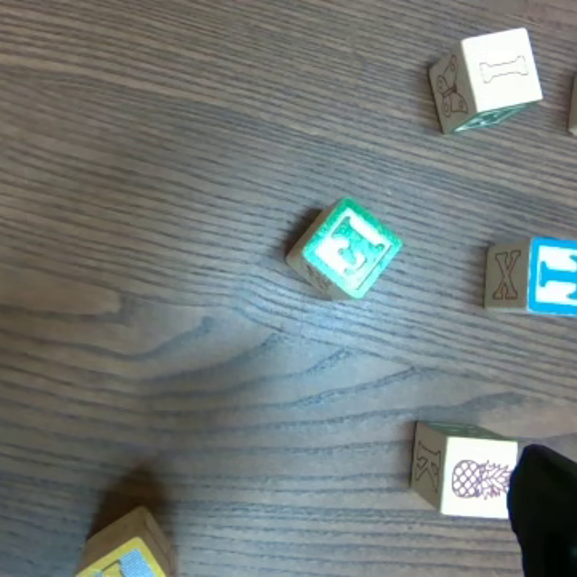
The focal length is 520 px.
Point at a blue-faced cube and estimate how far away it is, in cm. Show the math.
Location: (540, 270)
Endpoints: (539, 313), (545, 238)
Apparent size = sqrt((545 - 539)^2 + (313 - 238)^2) = 75 px
Actual size: about 3.1 cm
Depth = focal length * actual size / apparent size = 520 * 3.1 / 75 = 21.5 cm
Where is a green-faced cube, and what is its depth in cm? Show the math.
Location: (345, 250)
Endpoints: (311, 225), (377, 278)
Apparent size = sqrt((377 - 311)^2 + (278 - 225)^2) = 85 px
Actual size: about 3.3 cm
Depth = focal length * actual size / apparent size = 520 * 3.3 / 85 = 20.2 cm
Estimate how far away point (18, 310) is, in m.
0.22
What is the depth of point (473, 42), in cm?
21.1
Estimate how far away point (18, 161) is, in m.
0.22
